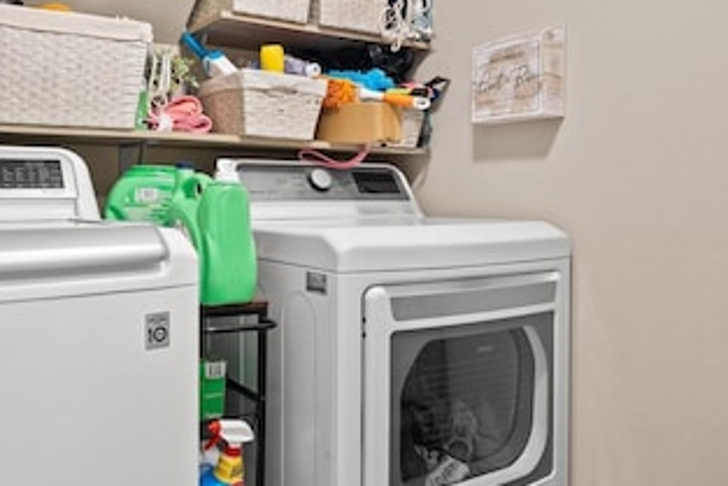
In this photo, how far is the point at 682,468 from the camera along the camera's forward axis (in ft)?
5.58

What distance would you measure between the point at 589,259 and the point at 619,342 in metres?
0.22

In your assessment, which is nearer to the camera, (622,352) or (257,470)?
(257,470)

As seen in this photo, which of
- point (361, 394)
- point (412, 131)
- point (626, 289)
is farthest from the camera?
point (412, 131)

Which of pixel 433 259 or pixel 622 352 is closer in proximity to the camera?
pixel 433 259

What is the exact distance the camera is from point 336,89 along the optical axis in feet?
6.58

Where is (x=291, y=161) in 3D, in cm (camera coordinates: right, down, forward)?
(-23, -26, 207)

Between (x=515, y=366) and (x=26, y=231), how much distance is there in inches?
49.1

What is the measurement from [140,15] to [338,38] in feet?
2.03

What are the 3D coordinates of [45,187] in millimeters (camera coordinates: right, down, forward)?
(-722, -127, 1438)

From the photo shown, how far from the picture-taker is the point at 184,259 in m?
1.20

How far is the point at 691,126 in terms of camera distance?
5.36 ft

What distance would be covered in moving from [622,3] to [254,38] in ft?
3.50

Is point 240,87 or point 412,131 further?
point 412,131

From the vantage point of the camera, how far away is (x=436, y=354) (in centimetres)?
164

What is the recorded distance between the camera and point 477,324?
5.38 ft

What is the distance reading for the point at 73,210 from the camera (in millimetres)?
1460

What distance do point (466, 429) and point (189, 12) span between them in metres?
1.44

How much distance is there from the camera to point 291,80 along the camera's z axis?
1876 mm

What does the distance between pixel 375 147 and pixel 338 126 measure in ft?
0.46

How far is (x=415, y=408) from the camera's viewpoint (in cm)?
163

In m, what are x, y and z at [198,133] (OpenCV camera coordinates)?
(-0.47, -0.31, 1.85)

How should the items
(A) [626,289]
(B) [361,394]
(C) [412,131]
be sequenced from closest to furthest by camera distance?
(B) [361,394], (A) [626,289], (C) [412,131]
